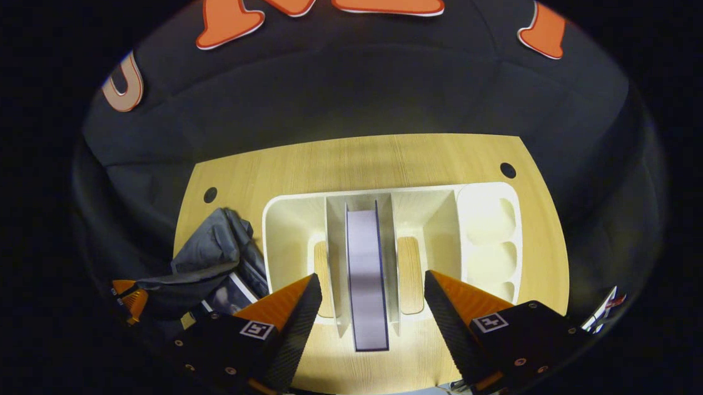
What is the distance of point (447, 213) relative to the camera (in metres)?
0.26

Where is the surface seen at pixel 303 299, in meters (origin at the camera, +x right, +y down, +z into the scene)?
(-0.032, 0.072, 0.108)

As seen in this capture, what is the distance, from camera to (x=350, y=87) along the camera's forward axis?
0.34 m

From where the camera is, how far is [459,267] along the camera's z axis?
8.46 inches

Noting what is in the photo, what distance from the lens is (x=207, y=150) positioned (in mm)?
471

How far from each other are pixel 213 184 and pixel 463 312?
0.69 meters

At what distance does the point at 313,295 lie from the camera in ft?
0.41

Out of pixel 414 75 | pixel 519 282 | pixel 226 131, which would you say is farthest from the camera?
pixel 226 131

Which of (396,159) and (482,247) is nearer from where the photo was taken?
(482,247)

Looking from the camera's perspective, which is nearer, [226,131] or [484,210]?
[484,210]

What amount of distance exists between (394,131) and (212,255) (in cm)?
57.4

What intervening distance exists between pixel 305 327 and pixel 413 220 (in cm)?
28.9

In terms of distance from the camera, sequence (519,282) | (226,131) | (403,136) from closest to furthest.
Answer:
(519,282), (226,131), (403,136)

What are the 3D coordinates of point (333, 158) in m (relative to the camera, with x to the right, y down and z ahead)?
(-0.047, -0.114, 0.506)

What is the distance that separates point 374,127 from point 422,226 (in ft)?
0.98

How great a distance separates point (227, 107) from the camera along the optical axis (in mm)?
334

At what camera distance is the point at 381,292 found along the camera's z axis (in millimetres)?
152

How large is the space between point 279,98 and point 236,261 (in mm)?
396

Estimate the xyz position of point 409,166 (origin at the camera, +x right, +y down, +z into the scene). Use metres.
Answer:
(0.143, -0.086, 0.471)

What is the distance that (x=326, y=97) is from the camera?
1.195 ft

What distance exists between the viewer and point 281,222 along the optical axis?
286 millimetres

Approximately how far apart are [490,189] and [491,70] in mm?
316

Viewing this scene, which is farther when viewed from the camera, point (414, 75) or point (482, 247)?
point (414, 75)
